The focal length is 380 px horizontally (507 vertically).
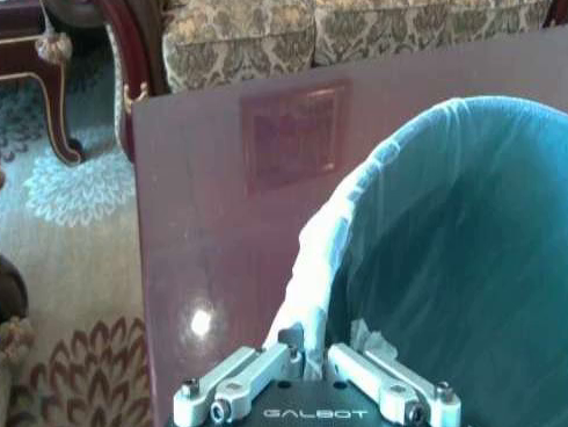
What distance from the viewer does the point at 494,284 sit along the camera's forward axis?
10.20 inches

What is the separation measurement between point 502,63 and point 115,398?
4.171ft

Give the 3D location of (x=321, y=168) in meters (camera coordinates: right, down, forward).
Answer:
(0.076, -0.069, 0.769)

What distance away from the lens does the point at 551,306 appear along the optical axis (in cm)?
24.6

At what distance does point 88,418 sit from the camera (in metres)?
0.978

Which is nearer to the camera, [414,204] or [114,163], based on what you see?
[414,204]

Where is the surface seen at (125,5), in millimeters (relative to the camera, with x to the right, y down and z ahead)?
(-482, -475, 1136)

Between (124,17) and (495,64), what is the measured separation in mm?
1097

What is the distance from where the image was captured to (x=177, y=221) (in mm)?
675

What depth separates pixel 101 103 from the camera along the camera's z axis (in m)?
1.684

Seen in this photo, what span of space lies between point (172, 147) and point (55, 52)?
664 mm

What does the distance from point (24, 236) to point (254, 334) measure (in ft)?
3.672

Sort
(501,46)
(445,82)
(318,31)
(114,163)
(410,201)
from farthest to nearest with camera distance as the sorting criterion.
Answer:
(114,163)
(318,31)
(501,46)
(445,82)
(410,201)

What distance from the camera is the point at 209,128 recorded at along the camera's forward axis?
2.715 feet

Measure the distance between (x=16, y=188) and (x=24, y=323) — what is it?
61.1cm

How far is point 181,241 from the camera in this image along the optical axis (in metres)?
0.651

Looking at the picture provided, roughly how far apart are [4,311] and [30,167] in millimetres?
663

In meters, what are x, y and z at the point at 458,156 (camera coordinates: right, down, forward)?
(0.103, -0.025, 0.220)

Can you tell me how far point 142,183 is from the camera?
2.278 ft

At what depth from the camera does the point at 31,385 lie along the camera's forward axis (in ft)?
3.326

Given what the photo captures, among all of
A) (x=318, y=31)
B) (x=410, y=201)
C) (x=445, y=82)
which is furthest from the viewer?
(x=318, y=31)

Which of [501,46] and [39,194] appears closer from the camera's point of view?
[501,46]

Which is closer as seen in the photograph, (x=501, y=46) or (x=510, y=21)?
(x=501, y=46)
